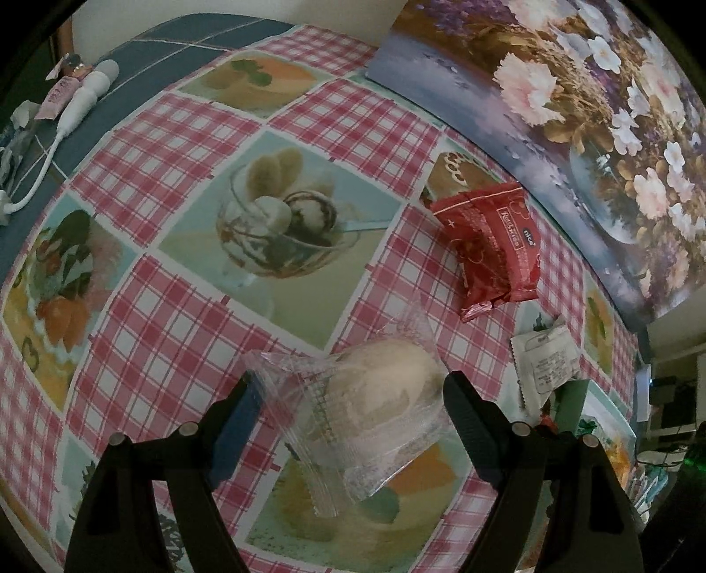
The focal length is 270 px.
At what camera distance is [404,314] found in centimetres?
15.9

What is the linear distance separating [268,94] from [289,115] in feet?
0.13

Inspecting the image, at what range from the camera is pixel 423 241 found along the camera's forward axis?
177 mm

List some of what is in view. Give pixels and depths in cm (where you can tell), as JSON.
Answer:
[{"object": "clear-wrapped pale round bun", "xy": [379, 388]}, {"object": "red snack packet", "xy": [490, 243], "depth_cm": 14.3}]

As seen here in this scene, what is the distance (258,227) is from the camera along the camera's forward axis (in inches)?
5.73

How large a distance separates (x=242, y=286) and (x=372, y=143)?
0.491 feet

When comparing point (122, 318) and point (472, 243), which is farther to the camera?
point (472, 243)

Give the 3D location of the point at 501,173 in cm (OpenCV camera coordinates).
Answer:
(16.4, -14.2, 23.9)

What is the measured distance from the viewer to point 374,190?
176 millimetres

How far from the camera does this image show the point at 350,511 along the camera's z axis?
119 mm

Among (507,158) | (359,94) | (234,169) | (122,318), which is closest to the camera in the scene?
(122,318)

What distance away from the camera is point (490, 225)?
14.2 centimetres

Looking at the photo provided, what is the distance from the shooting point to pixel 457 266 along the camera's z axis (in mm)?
182

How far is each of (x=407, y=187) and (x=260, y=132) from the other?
118 millimetres

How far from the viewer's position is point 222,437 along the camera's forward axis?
2.72 inches

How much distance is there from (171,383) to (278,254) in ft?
0.30

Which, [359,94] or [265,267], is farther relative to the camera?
[359,94]

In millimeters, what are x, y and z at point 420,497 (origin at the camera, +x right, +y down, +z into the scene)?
(42, 121, 132)
